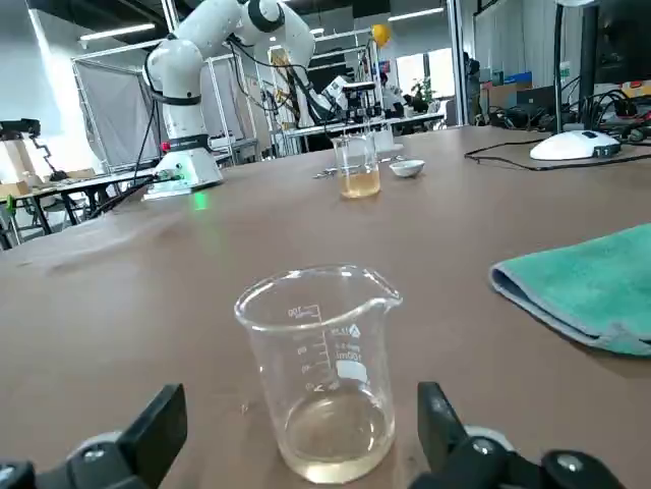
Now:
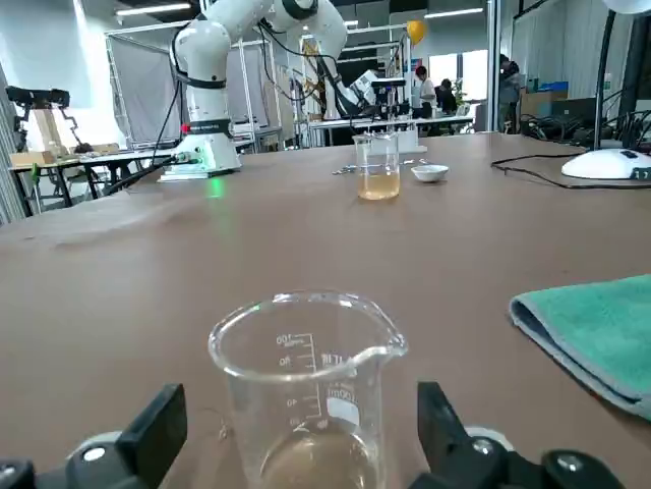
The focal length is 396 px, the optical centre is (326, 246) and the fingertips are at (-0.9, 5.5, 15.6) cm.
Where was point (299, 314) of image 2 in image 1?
[307, 288]
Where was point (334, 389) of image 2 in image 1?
[342, 352]
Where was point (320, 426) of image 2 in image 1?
[333, 387]
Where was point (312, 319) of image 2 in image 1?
[318, 292]
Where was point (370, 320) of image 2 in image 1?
[369, 283]
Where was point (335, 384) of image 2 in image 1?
[343, 346]
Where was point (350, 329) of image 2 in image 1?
[351, 295]
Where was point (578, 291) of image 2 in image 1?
[548, 256]
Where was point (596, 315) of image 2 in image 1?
[565, 273]
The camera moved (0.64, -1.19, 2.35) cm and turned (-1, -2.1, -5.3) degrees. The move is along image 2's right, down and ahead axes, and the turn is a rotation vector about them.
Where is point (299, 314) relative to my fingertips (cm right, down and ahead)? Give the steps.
In image 1: (307, 288)
Lens distortion: small
Corrected for the turn = (307, 288) rotated by (1, 2.1, 5.3) degrees = (318, 280)
Disparity in y = 280 - 314 = -34 px
Pixels from centre = 280 - 246 = 34 px
Depth = (focal length · move down - pixels from centre · move ahead) / disparity = (396 · (-1.19) - 34 · 2.35) / (-34) = (-471.24 - 79.9) / (-34) = -551.14 / (-34) = 16.2 cm
Right of the camera = (x - centre x) · depth / focal length = (299 - 326) · 16.2 / 396 = -1.1 cm
Down from the camera = (y - centre y) · depth / focal length = (314 - 246) · 16.2 / 396 = 2.8 cm
Offset = (right, down, depth) - fingertips = (-1.1, 2.8, 16.2) - (-0.9, 5.5, 15.6) = (-0.2, -2.7, 0.6) cm
Is that point where the fingertips would close? no
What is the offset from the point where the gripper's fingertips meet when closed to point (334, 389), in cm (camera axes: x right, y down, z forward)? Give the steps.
In image 1: (342, 352)
Lens distortion: small
Corrected for the turn = (342, 352) rotated by (1, 2.1, 5.3) degrees = (347, 346)
Disparity in y = 346 - 389 = -43 px
Pixels from centre = 346 - 246 = 100 px
Depth = (focal length · move down - pixels from centre · move ahead) / disparity = (396 · (-1.19) - 100 · 2.35) / (-43) = (-471.24 - 235) / (-43) = -706.24 / (-43) = 16.4 cm
Right of the camera = (x - centre x) · depth / focal length = (334 - 326) · 16.4 / 396 = 0.3 cm
Down from the camera = (y - centre y) · depth / focal length = (389 - 246) · 16.4 / 396 = 5.9 cm
Offset = (right, down, depth) - fingertips = (0.3, 5.9, 16.4) - (-0.9, 5.5, 15.6) = (1.2, 0.4, 0.8) cm
Is that point where the fingertips would close? maybe
